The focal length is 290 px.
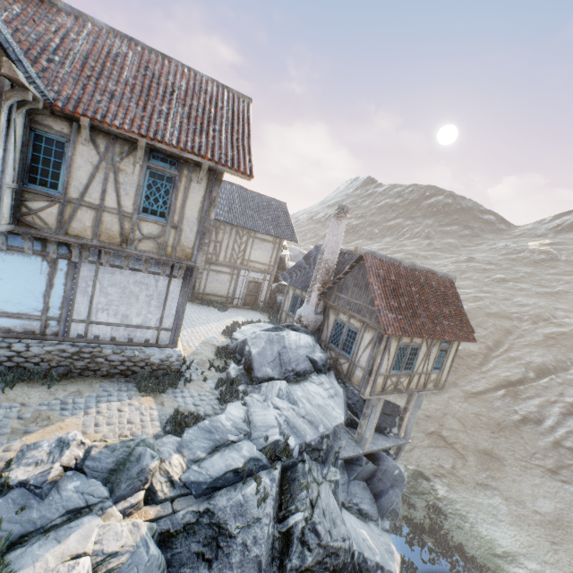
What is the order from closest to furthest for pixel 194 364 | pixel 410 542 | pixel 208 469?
1. pixel 208 469
2. pixel 194 364
3. pixel 410 542

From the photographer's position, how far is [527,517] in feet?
65.3

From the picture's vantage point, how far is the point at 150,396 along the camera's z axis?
8.55 meters

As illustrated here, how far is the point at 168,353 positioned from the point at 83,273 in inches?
137

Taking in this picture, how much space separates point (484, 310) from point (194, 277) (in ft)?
153

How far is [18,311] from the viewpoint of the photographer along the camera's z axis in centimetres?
775

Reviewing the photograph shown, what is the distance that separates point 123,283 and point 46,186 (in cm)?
302

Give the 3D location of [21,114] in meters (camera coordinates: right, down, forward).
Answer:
(-5.77, -3.76, 6.25)

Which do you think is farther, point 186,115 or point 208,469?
point 186,115

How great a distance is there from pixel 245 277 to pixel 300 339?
9394 mm

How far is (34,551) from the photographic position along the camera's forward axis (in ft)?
13.3

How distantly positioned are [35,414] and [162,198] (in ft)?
20.2

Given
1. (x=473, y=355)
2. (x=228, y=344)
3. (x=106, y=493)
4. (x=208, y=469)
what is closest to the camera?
(x=106, y=493)

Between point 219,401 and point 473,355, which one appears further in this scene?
point 473,355

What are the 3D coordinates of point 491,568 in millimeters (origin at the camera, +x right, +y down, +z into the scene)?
(11912, 16324, 16609)

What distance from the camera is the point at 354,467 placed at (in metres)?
13.7

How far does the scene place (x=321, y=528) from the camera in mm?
6785

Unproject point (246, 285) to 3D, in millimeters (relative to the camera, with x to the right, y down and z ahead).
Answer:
(-2988, -101, 21484)

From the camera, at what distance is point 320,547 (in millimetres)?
6500

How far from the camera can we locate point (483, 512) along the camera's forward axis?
20078mm

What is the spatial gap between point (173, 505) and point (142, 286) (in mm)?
5888

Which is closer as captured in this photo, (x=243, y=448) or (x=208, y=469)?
(x=208, y=469)

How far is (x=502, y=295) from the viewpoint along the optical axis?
51938 millimetres
